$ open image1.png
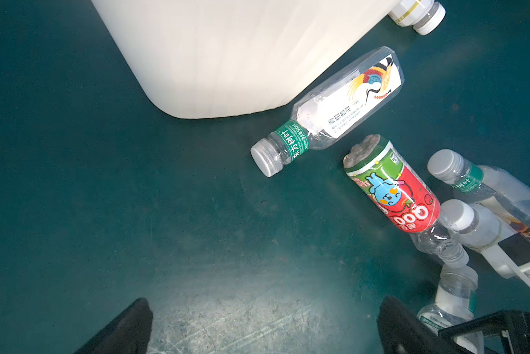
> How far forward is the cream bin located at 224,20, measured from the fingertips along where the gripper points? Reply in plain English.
Still 73mm.
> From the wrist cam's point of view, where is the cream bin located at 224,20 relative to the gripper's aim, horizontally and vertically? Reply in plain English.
Slide 21mm to the left and 97mm up.
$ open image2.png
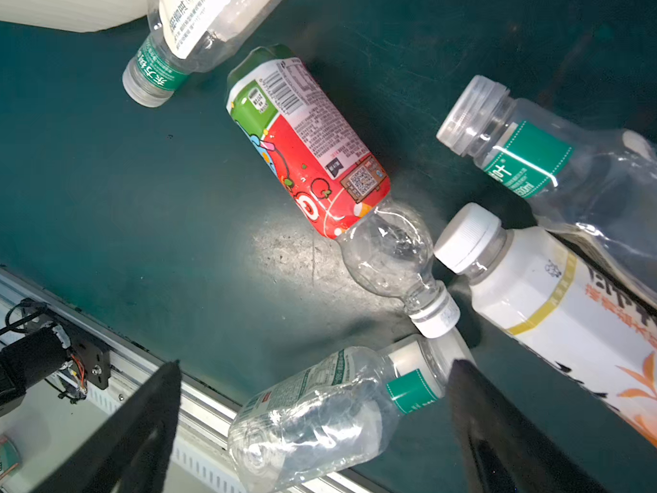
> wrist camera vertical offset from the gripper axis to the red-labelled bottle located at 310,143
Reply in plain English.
About 31mm up.
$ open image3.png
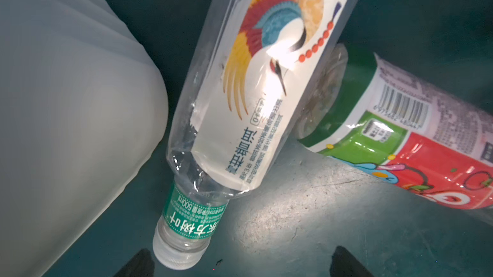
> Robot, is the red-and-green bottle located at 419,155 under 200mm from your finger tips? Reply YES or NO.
YES
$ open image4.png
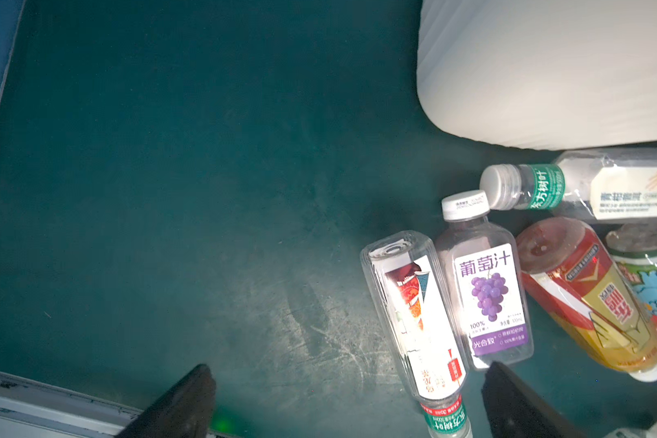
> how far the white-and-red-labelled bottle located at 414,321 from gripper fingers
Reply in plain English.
I'd put it at 139mm.
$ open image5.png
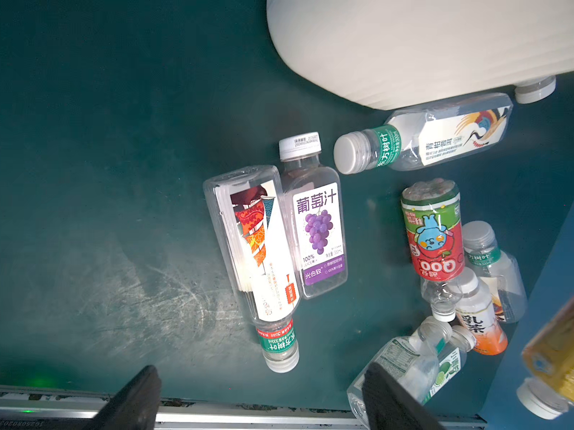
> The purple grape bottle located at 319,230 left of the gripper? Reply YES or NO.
NO
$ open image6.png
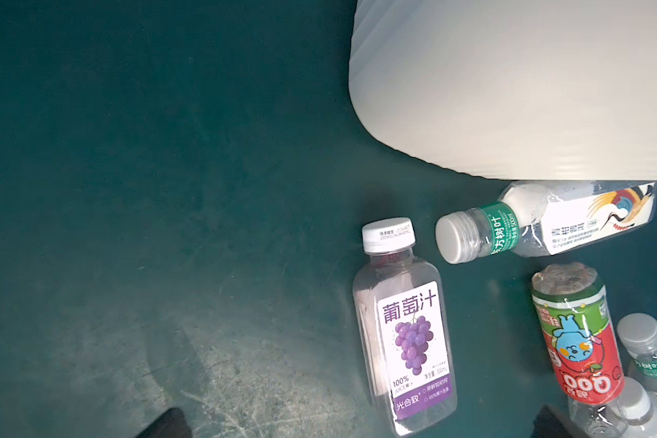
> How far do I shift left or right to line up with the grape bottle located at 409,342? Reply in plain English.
Should be 37mm to the right.
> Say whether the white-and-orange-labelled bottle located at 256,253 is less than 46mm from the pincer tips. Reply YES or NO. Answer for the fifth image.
NO
